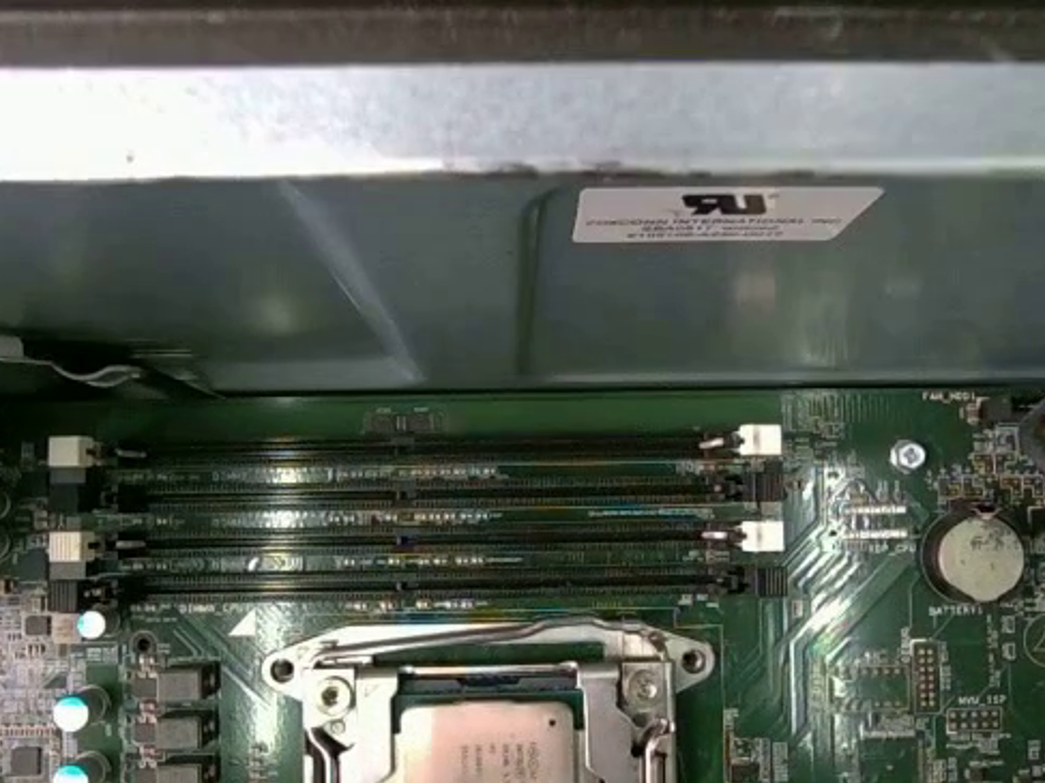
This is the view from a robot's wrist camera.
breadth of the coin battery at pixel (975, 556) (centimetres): 2.2
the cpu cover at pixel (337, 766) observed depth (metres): 0.188
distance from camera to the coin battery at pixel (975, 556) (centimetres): 19.3
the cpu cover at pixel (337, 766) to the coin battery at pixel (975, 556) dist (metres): 0.152
